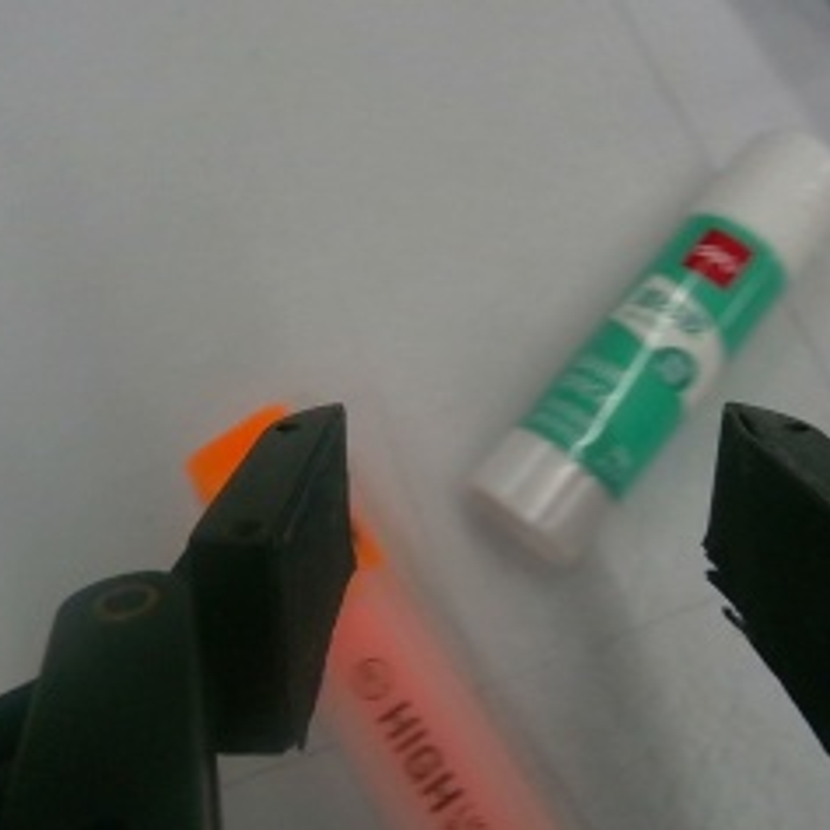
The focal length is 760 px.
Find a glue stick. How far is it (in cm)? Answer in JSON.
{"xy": [565, 464], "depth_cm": 13.5}
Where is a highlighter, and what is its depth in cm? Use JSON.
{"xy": [422, 744], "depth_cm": 13.7}
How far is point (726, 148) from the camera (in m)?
0.179
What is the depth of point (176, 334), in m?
0.173
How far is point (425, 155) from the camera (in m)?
0.182
